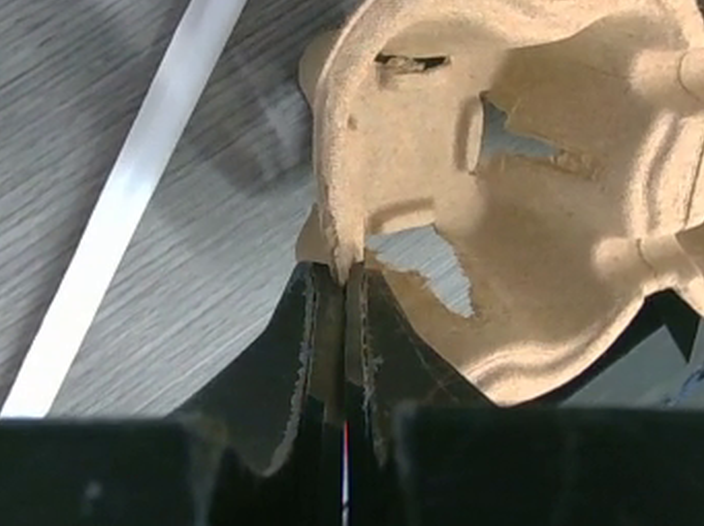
What distance is point (339, 172) from the camera at (millimetres)? Answer in a sentence.
That's 130mm.
If you stretched a string from point (451, 110) straight to point (174, 322), how long would it be (millimetres)? Tell me briefly.
roughly 86mm
What's the camera's distance to point (174, 322) (millimetres)? Answer in a sentence.
The depth is 206mm.
Point (558, 161) or point (341, 219): which one is nearer the camera? Tell me briefly.
Point (341, 219), by the look of it.
So which is further, point (467, 25) or point (601, 97)? Answer in a sentence.
The more distant is point (601, 97).
Tell me how far into the scene point (451, 110) sits, measured from the camera. (in millimetres) Answer in a sentence.
Its depth is about 191mm.
